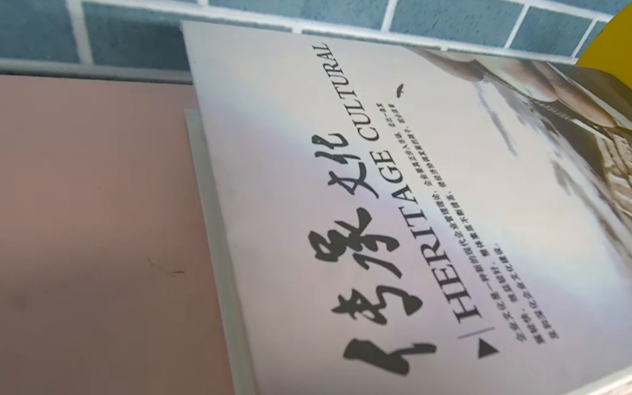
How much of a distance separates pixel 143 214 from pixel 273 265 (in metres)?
0.080

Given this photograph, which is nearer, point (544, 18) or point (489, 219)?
point (489, 219)

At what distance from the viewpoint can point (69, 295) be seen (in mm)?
133

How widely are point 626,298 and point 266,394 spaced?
0.114 meters

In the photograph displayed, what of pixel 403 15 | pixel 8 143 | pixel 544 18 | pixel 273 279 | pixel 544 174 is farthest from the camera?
pixel 544 18

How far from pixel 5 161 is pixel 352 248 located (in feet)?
0.450

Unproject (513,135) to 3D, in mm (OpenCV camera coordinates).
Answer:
(87, -25, 165)

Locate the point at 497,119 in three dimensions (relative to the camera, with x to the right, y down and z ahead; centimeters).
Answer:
(8.3, -3.2, 17.2)

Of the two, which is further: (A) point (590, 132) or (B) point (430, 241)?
(A) point (590, 132)

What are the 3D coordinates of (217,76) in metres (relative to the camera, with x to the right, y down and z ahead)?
(-0.034, -0.040, 0.157)

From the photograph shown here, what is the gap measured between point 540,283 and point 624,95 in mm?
188

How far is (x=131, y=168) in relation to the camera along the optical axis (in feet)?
0.578

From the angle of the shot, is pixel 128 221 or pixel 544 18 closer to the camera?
pixel 128 221

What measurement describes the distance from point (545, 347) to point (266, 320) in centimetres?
7.2

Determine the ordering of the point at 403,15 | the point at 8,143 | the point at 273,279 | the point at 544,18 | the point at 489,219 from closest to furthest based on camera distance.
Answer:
the point at 273,279 → the point at 489,219 → the point at 8,143 → the point at 403,15 → the point at 544,18

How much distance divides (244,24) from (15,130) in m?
0.147

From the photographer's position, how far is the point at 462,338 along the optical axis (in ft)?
0.302

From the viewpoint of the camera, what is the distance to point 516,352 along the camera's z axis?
9.1cm

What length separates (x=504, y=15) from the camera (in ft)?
1.076

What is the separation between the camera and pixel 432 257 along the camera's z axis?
110 mm

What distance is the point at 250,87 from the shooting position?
0.507 feet

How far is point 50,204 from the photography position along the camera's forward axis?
6.19 inches

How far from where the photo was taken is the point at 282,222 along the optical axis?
11.2 cm
